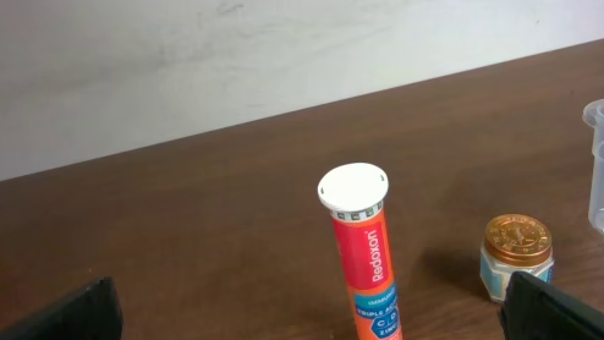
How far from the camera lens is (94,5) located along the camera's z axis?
52.5 centimetres

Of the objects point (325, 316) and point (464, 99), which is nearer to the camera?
point (325, 316)

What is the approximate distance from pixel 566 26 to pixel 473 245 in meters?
0.48

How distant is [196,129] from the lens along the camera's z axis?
24.64 inches

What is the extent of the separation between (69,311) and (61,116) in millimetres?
617

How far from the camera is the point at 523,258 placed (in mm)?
234

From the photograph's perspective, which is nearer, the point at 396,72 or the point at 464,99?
the point at 464,99

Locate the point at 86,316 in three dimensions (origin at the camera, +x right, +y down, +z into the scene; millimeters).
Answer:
(-44, 30, 84)

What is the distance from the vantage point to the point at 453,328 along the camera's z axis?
26.3 centimetres

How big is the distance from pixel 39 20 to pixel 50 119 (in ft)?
0.47

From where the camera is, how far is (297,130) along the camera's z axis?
566mm

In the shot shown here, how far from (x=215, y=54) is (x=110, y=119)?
19.2cm

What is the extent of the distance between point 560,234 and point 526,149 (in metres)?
0.13

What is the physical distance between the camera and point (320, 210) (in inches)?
15.73

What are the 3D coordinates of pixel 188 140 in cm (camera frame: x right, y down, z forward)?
(-17.5, -4.7, 62.1)

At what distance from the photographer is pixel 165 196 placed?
492 millimetres

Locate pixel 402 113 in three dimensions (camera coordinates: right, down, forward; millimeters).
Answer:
(139, -78, 539)

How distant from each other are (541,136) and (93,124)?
23.97 inches

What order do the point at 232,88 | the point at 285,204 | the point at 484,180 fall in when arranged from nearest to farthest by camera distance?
the point at 484,180 → the point at 285,204 → the point at 232,88

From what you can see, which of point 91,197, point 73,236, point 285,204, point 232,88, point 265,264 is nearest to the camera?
point 265,264

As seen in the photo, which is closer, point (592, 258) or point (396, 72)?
point (592, 258)

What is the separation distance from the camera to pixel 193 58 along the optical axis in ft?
1.87

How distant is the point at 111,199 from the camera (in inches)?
20.36
